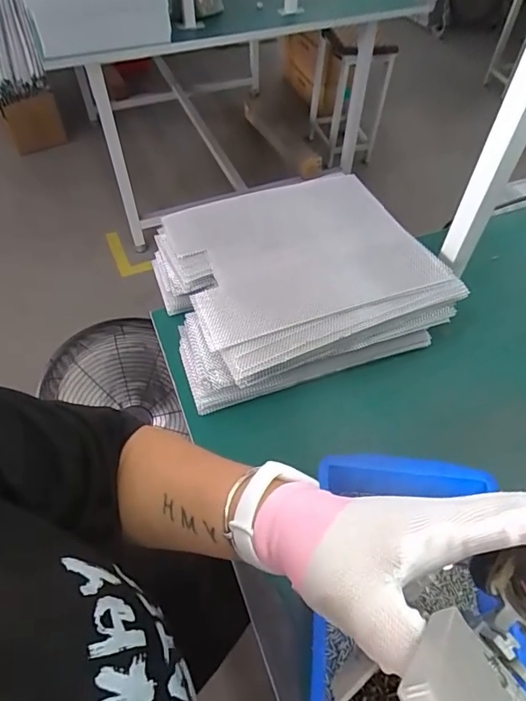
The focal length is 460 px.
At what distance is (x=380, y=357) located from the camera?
625 mm

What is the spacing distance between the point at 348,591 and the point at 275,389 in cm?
39.4

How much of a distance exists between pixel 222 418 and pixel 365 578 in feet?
1.31

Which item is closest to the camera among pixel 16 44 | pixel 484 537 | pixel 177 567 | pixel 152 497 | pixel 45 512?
pixel 484 537

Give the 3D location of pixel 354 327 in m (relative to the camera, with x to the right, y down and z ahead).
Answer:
(0.112, -0.028, 0.564)

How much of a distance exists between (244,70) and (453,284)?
2130mm

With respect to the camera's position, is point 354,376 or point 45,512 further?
point 354,376

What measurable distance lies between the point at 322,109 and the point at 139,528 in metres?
2.19

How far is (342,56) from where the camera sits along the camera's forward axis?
164.9 centimetres

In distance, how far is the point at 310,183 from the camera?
2.373 ft

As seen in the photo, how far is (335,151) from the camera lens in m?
2.03

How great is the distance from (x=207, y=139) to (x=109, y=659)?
2.46m

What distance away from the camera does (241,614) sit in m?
0.68

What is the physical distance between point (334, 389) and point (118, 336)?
66.1cm

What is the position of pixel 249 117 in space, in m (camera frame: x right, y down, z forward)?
(-0.070, -1.208, 2.380)

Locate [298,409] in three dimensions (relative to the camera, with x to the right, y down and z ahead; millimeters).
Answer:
(48, 81, 632)

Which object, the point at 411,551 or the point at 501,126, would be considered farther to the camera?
the point at 501,126

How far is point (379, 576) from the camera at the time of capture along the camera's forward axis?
0.695 ft

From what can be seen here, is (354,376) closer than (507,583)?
No

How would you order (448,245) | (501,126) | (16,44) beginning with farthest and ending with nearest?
(16,44) → (448,245) → (501,126)

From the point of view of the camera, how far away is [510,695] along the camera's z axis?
187 millimetres

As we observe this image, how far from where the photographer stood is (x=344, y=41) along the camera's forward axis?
152.6 cm

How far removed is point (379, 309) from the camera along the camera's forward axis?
0.58 metres
